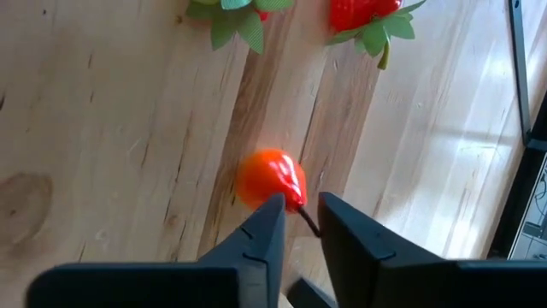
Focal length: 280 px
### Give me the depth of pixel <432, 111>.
about 216 mm

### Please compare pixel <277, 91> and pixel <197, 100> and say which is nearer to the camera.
pixel <197, 100>

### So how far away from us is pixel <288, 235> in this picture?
about 159 mm

